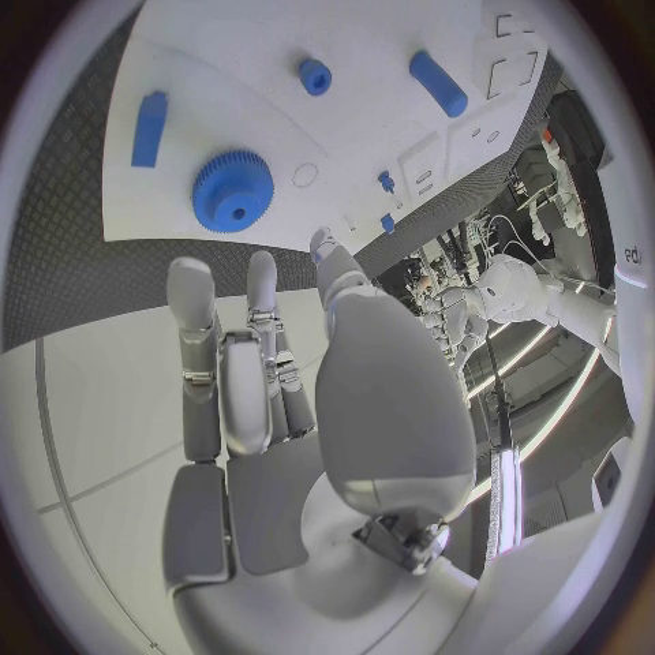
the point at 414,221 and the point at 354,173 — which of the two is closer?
the point at 354,173

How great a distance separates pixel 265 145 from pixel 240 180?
2.7 cm

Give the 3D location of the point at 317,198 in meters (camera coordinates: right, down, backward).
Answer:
(-0.005, -0.112, -0.182)

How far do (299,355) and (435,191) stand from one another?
116.9cm

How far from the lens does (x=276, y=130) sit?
93mm

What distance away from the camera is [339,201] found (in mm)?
203

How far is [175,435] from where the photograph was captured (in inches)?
33.04

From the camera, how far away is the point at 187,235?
13.7 cm

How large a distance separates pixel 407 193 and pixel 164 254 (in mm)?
320

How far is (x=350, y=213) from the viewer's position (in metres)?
0.238

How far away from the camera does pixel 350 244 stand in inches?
13.46

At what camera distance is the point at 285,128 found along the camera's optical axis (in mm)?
95

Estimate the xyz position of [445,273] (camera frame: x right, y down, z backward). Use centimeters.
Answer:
(254.4, -88.1, -323.6)

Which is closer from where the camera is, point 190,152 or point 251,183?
point 190,152

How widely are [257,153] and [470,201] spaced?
0.541 meters

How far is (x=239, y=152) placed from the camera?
0.092m

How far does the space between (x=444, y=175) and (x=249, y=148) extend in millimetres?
281

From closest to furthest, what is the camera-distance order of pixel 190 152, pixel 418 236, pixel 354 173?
pixel 190 152 → pixel 354 173 → pixel 418 236

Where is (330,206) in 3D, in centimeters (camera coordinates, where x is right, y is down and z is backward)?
(1.1, -11.7, -20.6)

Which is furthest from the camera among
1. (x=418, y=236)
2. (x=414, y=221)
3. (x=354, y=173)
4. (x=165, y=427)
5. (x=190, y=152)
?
(x=165, y=427)

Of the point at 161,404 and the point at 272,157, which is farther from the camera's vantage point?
the point at 161,404

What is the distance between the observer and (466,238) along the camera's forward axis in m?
0.612

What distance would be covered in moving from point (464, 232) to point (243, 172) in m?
0.863
